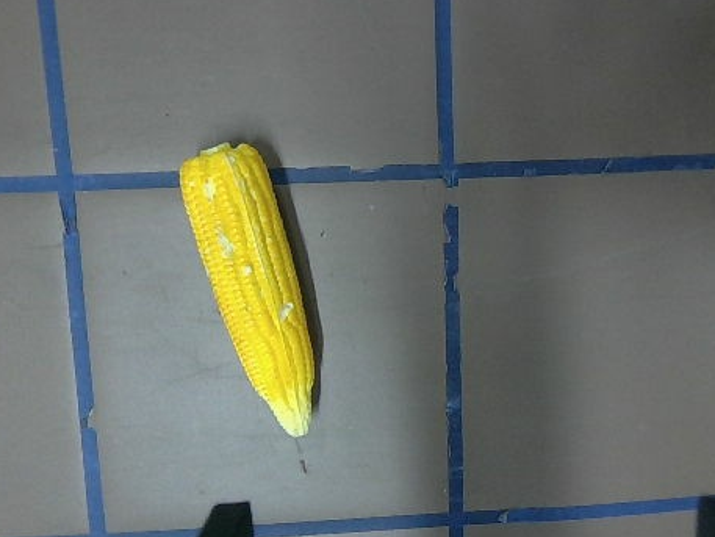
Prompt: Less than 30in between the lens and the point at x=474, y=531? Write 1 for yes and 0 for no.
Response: 1

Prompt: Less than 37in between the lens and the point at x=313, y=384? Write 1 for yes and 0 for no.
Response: 1

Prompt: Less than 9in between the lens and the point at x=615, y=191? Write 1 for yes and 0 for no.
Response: 0

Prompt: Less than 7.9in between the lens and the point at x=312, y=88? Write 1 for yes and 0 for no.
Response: 0

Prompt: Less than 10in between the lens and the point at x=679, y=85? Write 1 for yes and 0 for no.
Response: 0

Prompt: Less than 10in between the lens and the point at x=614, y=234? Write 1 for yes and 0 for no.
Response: 0

